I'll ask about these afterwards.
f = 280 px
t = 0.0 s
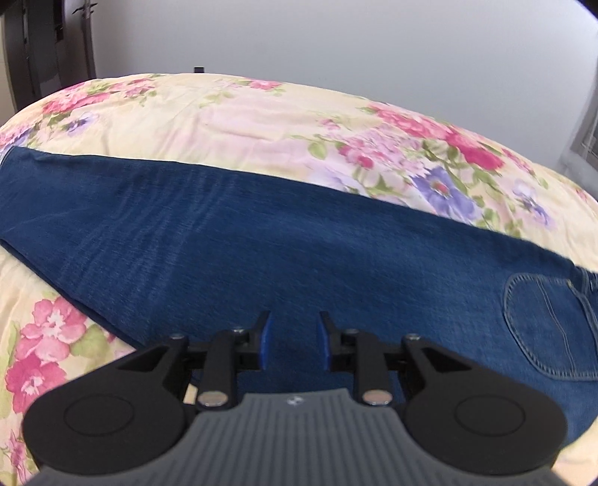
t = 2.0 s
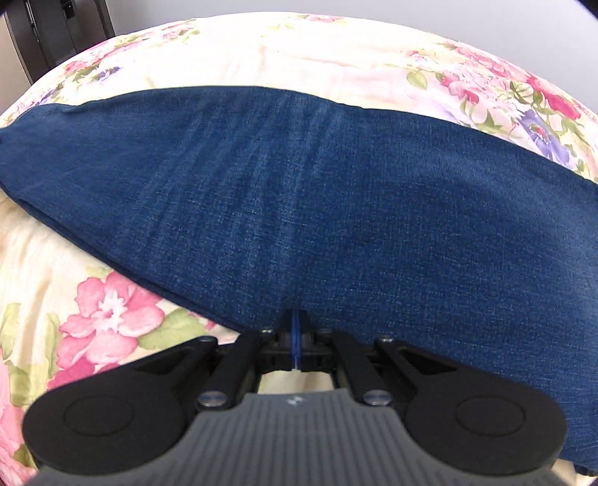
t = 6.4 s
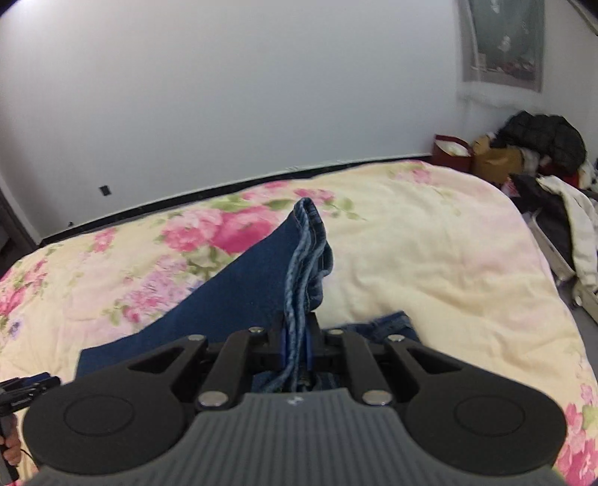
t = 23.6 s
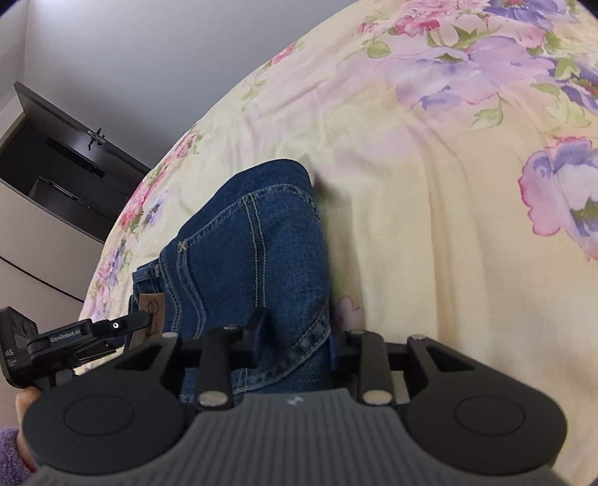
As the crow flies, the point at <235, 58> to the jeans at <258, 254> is 187.4 cm.
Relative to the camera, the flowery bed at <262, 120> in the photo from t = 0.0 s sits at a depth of 40.8 cm.
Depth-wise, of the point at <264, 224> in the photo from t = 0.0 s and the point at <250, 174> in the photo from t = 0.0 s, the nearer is the point at <264, 224> in the photo from t = 0.0 s.
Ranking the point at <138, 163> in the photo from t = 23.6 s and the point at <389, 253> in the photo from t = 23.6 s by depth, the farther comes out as the point at <138, 163> in the photo from t = 23.6 s.
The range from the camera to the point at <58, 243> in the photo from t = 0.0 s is 22.7 cm.
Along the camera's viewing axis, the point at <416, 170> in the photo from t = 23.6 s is 15.8 cm out.
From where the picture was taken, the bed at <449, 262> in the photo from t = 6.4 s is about 38.8 cm away.
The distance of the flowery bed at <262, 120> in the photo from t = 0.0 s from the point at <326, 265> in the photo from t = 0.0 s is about 29.4 cm.
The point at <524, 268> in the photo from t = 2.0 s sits 13.3 cm from the camera.
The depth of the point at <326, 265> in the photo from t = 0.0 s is 23.1 cm.
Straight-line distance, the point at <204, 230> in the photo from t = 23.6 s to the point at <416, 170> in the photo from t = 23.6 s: 15.9 cm.
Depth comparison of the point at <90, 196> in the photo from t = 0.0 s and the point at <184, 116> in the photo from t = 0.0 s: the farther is the point at <184, 116> in the photo from t = 0.0 s.
